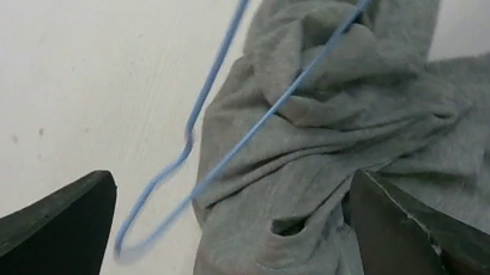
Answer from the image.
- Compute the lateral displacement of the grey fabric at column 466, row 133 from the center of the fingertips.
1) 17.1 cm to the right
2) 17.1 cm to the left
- 1
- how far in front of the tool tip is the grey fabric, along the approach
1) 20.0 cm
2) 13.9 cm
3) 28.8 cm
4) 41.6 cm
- 2
